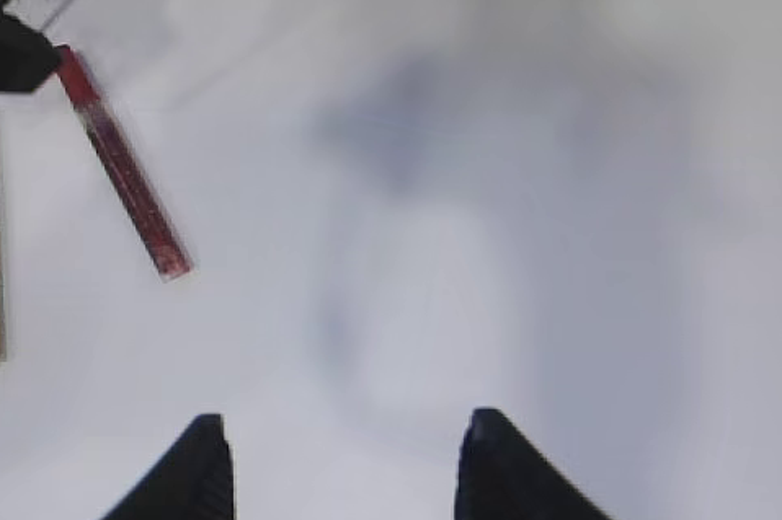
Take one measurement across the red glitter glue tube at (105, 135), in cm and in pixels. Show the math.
Actual size ~ 13.0 cm
Endpoints: (59, 46), (179, 276)
Size in the image = sqrt((179 - 59)**2 + (276 - 46)**2) = 259 px
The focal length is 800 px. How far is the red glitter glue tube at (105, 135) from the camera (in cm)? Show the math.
Distance = focal length * actual size / size in the image = 800 * 13.0 / 259 = 40.2 cm
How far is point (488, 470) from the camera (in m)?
0.098
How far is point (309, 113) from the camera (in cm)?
39.1
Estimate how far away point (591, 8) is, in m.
0.376
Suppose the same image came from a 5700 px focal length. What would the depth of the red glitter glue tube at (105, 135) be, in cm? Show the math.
Distance = focal length * actual size / size in the image = 5700 * 13.0 / 259 = 286.1 cm
